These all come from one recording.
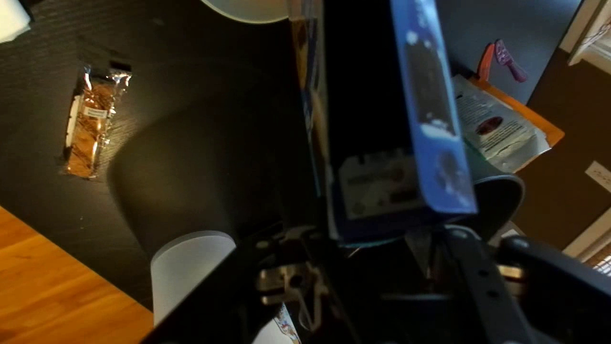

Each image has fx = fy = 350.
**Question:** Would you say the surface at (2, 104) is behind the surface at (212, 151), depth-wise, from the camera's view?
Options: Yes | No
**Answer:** No

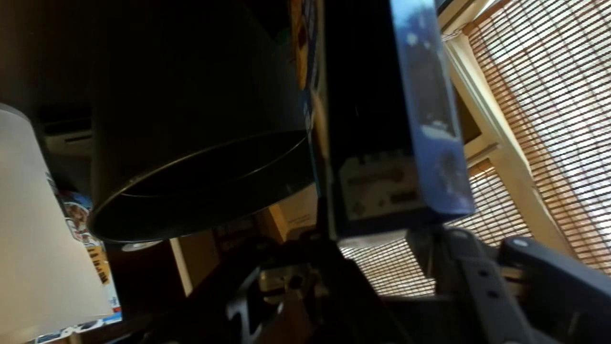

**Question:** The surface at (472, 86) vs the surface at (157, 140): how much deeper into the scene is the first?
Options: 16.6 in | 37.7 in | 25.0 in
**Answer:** 37.7 in

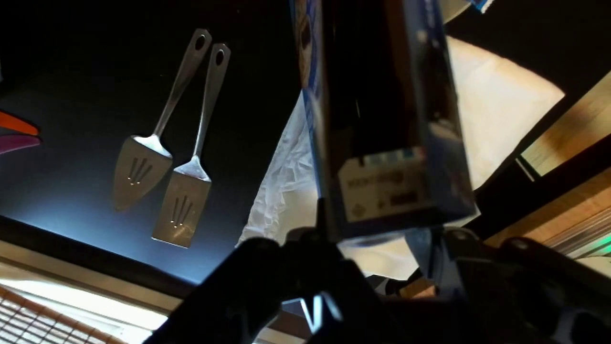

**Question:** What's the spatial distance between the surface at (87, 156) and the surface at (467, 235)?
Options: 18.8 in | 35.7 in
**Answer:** 18.8 in

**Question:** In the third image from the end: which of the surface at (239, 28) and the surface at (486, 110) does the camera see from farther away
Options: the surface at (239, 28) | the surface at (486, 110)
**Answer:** the surface at (486, 110)

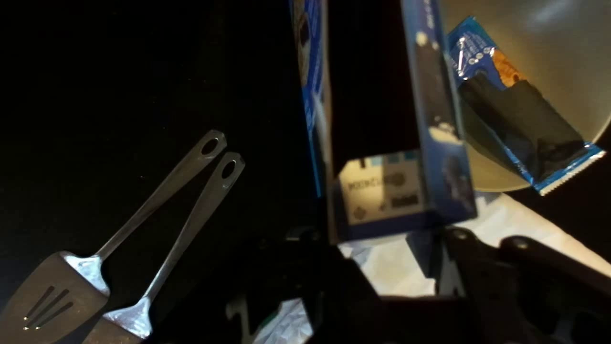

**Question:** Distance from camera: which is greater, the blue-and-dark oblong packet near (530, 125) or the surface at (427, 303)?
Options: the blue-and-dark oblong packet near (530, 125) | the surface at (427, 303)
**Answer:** the blue-and-dark oblong packet near (530, 125)

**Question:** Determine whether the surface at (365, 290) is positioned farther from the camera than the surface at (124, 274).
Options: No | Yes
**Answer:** No

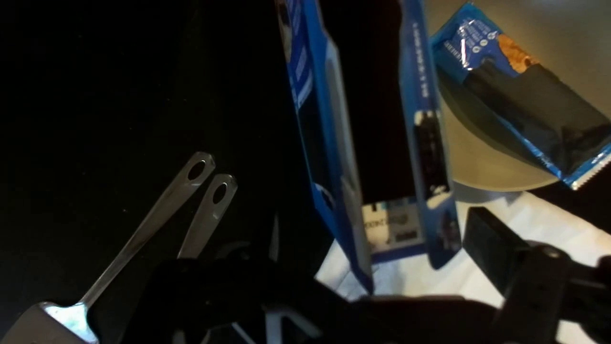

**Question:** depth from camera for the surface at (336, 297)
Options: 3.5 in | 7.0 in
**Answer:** 3.5 in

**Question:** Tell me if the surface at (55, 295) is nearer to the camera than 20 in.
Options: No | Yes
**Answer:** Yes

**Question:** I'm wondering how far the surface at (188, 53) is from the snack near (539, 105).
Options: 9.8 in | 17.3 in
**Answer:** 9.8 in

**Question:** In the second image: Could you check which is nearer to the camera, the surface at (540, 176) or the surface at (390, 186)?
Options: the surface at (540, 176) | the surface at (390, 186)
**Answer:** the surface at (390, 186)

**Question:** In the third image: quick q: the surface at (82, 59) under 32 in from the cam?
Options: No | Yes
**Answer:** Yes

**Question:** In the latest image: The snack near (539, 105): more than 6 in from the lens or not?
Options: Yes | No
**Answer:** Yes

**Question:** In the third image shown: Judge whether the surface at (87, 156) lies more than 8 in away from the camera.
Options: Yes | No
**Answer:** Yes

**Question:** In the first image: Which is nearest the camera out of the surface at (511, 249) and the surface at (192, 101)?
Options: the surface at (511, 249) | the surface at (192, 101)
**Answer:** the surface at (511, 249)

